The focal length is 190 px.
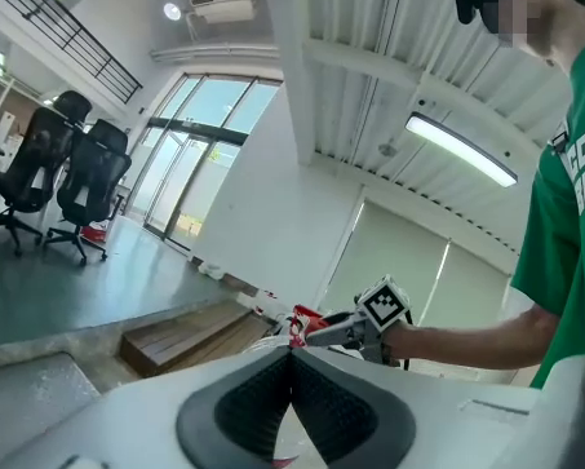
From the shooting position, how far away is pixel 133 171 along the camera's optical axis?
417.3cm

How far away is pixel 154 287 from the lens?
158.5cm

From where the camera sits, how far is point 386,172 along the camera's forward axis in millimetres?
2840

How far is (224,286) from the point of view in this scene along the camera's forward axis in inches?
110.54

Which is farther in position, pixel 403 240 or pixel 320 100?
pixel 403 240

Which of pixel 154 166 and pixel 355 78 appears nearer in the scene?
pixel 355 78

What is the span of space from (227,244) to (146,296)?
186.4 cm

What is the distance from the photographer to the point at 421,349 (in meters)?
0.258

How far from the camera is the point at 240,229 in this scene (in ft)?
10.534

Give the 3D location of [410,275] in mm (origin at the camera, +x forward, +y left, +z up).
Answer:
(2935, -1966, -657)

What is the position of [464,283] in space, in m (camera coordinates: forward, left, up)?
(2.786, -3.094, -0.807)

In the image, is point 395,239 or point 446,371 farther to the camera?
point 395,239

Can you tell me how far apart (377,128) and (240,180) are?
7.587 ft

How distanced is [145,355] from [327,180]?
10.449 ft

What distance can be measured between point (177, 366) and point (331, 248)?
249.7 centimetres

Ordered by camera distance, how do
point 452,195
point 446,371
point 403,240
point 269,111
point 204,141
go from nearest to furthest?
point 446,371, point 452,195, point 403,240, point 269,111, point 204,141

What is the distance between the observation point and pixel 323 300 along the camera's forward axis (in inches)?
118.64

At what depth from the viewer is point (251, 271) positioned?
3058 mm

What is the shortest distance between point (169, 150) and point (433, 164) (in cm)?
530.1

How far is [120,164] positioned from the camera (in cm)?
118.2

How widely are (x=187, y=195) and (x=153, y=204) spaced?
3.290ft

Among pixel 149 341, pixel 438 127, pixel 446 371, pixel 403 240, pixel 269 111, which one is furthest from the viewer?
pixel 269 111

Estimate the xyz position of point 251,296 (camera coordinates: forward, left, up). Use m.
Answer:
(2.882, 0.641, -0.953)
